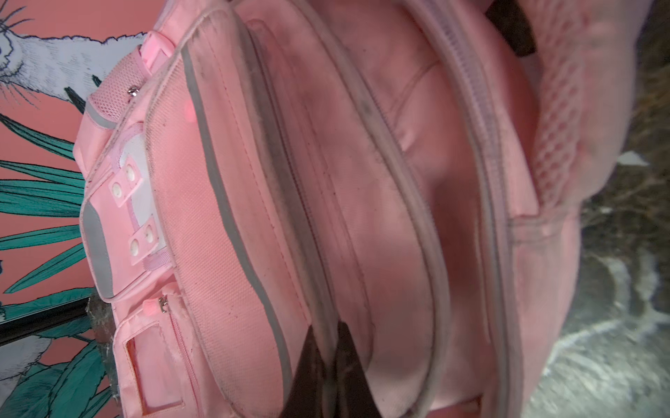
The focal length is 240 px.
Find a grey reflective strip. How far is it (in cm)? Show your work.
Location: (98, 256)
Edge pixels: (86, 203), (108, 297)
Span in pixels = sqrt((108 - 86)**2 + (297 - 203)**2) = 97 px
Actual span ~ 9.7 cm
Distance from the camera = focal length * actual span / span in pixels = 240 * 9.7 / 97 = 24.0 cm
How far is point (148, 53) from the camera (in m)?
0.185
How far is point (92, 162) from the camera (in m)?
0.249
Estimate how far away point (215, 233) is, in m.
0.133
